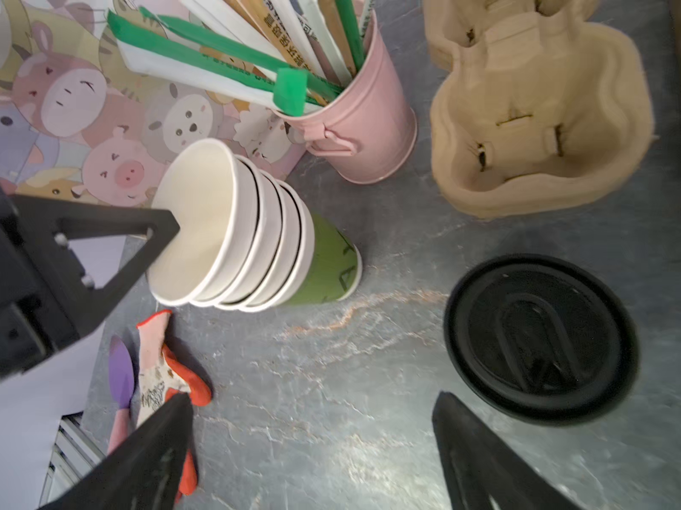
**Question:** Looking at this image, which object is farther from the gripper's fingertips: the green bottom cup @ [334, 273] or the pink cup @ [363, 131]?
**Answer:** pink cup

**Question:** Is it left or right that the black lid needs to move in order to be horizontally centred in the image?
**Answer:** left

**Question:** The pink cup @ [363, 131] won't move. To reach it, does the black lid go up or down in the image?
**Answer:** up

**Question:** Does a forward move of 100 mm take the gripper's fingertips past the black lid?
**Answer:** yes

